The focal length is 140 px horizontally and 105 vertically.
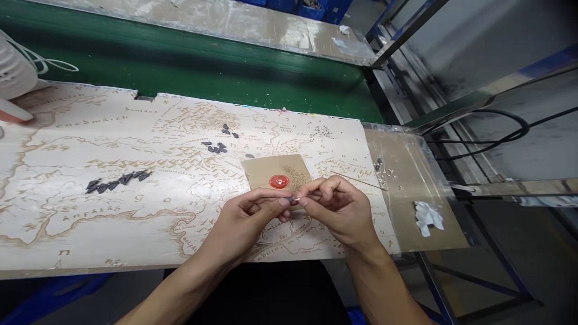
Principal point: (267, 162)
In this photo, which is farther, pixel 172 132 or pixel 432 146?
pixel 432 146

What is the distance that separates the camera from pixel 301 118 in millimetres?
385

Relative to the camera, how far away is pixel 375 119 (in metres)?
0.46

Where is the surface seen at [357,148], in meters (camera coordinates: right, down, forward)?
(0.244, -0.052, 0.382)

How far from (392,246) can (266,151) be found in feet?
1.23

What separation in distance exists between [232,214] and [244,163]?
0.481ft

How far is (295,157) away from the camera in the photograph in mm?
326

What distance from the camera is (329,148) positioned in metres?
0.36

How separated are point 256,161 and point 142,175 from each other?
21.6 centimetres

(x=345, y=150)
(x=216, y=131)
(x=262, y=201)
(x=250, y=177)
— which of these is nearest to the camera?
(x=262, y=201)

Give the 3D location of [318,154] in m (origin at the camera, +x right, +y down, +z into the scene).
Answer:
(0.127, -0.027, 0.350)

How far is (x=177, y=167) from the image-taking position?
0.28m

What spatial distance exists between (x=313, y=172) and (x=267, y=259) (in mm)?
237

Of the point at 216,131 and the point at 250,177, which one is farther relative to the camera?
the point at 216,131

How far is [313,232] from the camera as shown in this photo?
0.28 m

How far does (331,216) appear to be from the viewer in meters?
0.17

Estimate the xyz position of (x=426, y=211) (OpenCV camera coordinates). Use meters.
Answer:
(0.364, 0.150, 0.322)

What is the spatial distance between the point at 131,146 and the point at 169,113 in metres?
0.12

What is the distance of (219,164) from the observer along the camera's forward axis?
0.30m

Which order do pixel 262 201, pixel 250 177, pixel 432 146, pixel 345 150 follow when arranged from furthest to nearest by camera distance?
pixel 432 146 > pixel 345 150 > pixel 250 177 > pixel 262 201

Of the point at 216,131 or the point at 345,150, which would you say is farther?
the point at 345,150

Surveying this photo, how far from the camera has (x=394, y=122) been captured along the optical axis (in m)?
0.50

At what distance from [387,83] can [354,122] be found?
1.197 feet
